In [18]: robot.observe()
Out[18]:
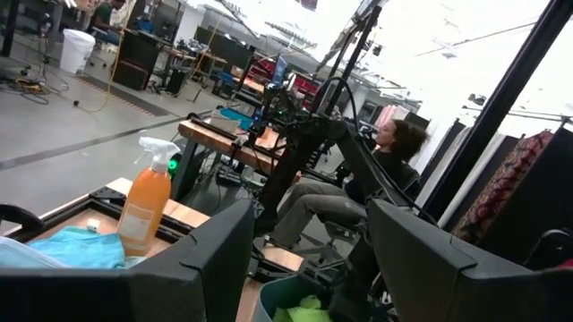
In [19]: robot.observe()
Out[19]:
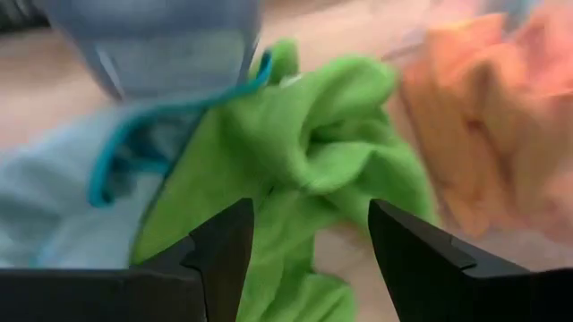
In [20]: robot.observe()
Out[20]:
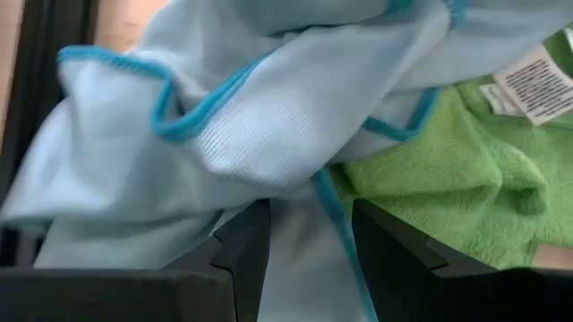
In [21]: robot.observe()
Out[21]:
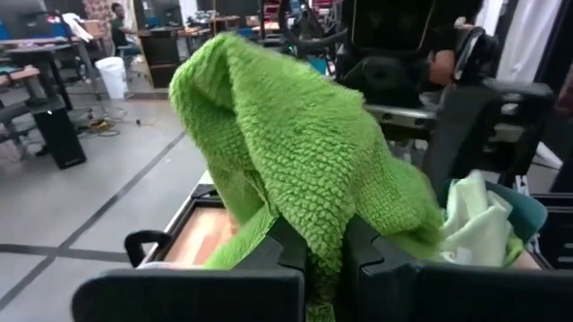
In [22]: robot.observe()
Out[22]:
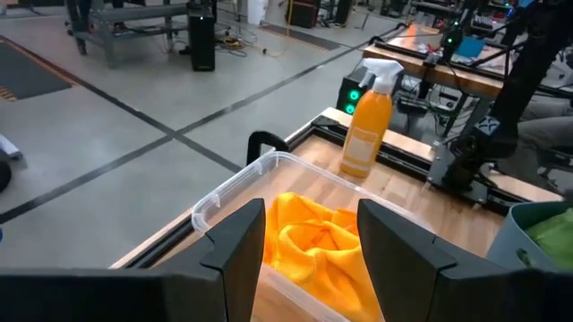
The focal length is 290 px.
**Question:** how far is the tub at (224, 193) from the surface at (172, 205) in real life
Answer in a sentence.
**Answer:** Measured point to point, the surface at (172, 205) and the tub at (224, 193) are 141.2 cm apart.

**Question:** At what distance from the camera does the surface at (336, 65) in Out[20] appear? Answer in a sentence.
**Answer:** The surface at (336, 65) in Out[20] appears at a camera distance of 9.6 cm.

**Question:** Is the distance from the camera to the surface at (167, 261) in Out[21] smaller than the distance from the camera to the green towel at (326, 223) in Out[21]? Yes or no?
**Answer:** no

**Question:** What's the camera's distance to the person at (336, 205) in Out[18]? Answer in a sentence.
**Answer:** In camera coordinates, the person at (336, 205) in Out[18] has a depth of 186.9 cm.

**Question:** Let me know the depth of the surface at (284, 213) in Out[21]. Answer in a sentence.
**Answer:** Along the camera's viewing axis, the surface at (284, 213) in Out[21] is 8.1 cm out.

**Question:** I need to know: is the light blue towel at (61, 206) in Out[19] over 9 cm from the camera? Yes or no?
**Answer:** yes

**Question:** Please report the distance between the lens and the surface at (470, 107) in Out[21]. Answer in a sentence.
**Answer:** The surface at (470, 107) in Out[21] appears at a camera distance of 15.2 cm.

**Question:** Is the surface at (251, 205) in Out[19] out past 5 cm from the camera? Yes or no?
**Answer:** yes

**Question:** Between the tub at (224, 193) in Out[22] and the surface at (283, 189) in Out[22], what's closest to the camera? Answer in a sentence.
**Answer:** Of the tub at (224, 193) in Out[22] and the surface at (283, 189) in Out[22], the shallower in depth is the tub at (224, 193) in Out[22].

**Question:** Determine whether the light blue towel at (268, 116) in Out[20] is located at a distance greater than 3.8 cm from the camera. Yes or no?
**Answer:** yes

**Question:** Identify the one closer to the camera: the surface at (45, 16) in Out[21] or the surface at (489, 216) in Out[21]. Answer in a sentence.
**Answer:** Of the two, the surface at (45, 16) in Out[21] and the surface at (489, 216) in Out[21], the one nearest the camera is the surface at (489, 216) in Out[21].

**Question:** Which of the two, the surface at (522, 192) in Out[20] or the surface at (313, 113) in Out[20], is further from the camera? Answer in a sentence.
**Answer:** Out of the surface at (522, 192) in Out[20] and the surface at (313, 113) in Out[20], the one further from the camera is the surface at (522, 192) in Out[20].

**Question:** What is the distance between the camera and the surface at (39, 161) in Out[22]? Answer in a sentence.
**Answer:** Relative to the camera, the surface at (39, 161) in Out[22] sits at a depth of 177.8 cm.

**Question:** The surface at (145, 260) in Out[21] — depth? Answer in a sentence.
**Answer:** The surface at (145, 260) in Out[21] appears at a camera distance of 57.4 cm.

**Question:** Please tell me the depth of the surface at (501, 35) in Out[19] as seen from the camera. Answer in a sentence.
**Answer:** The depth at the surface at (501, 35) in Out[19] is 23.0 cm.

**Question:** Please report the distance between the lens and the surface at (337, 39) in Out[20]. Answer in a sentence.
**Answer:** Relative to the camera, the surface at (337, 39) in Out[20] sits at a depth of 9.7 cm.

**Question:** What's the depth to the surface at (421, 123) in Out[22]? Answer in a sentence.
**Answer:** Relative to the camera, the surface at (421, 123) in Out[22] sits at a depth of 272.8 cm.

